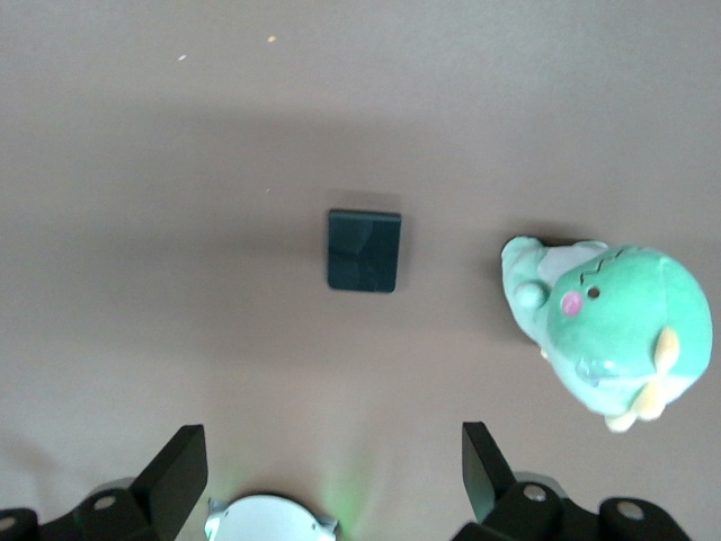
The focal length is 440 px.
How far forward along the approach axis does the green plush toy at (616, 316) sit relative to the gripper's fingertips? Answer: Approximately 4.7 inches
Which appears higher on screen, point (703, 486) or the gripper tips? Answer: The gripper tips
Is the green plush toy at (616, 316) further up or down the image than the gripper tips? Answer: Up
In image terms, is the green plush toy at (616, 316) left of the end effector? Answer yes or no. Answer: No
